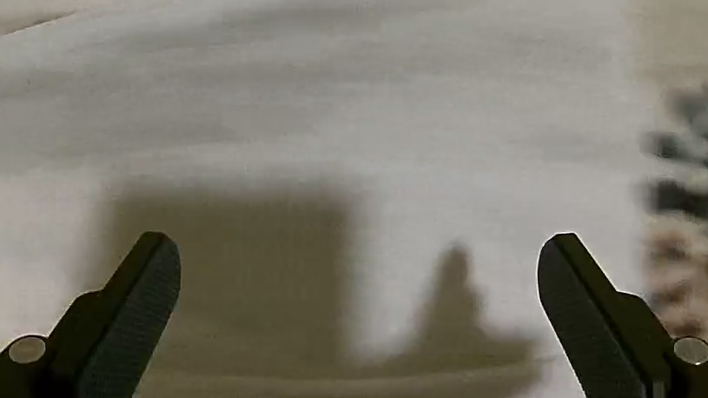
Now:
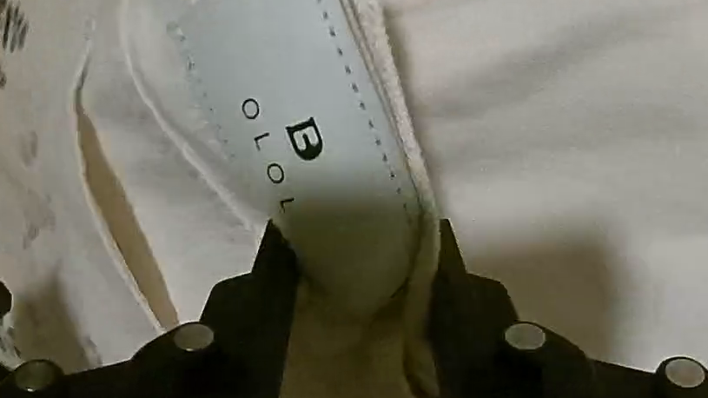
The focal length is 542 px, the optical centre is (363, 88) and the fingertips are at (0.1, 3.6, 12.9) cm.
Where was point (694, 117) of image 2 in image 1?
[565, 50]
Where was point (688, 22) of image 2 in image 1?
out of view
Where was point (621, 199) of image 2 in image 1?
[481, 123]
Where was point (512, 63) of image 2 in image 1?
out of view
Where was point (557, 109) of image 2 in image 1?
[428, 29]
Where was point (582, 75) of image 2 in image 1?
out of view
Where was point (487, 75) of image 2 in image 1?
out of view
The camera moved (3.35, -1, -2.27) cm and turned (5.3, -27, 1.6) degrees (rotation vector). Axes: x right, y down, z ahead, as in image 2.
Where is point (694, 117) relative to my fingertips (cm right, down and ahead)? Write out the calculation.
In image 1: (565, 50)
Lens distortion: too large to triangulate
Depth ≈ 13.6 cm
Right of the camera ≈ 9.6 cm
Down from the camera ≈ 0.8 cm
From the fingertips = (right, down, depth) - fingertips = (9.6, 0.8, 13.6) - (0.1, 3.6, 12.9) = (9.5, -2.8, 0.7) cm
Between the fingers? no
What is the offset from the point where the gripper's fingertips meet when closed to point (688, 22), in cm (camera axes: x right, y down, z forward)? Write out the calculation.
In image 1: out of view, so can't triangulate
Depth ≈ 13.5 cm
Right of the camera ≈ 9.4 cm
Down from the camera ≈ -1.9 cm
From the fingertips = (right, down, depth) - fingertips = (9.4, -1.9, 13.5) - (0.1, 3.6, 12.9) = (9.3, -5.5, 0.6) cm
Between the fingers? no
